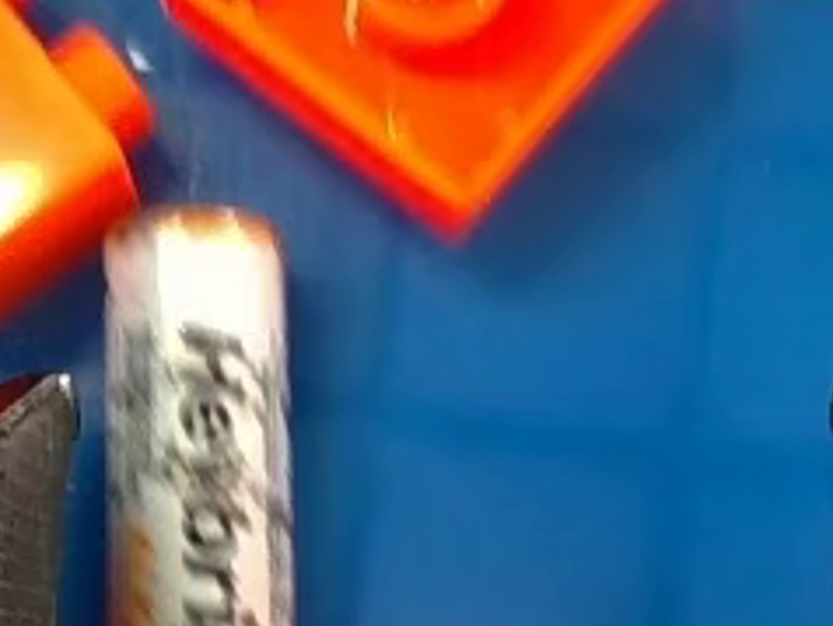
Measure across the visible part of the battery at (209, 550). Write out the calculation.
Physical span ≈ 1.4 cm
Opposite edges: (110, 550), (288, 550)
Apparent span = 288 - 110 = 178 px
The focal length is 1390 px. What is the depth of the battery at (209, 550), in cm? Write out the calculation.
Depth = focal length * physical span / apparent span = 1390 * 1.4 / 178 = 10.9 cm
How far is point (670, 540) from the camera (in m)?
0.119
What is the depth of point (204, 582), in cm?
10.9
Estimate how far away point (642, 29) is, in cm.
12.6
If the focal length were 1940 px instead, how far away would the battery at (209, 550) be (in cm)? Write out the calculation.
Depth = focal length * physical span / apparent span = 1940 * 1.4 / 178 = 15.3 cm
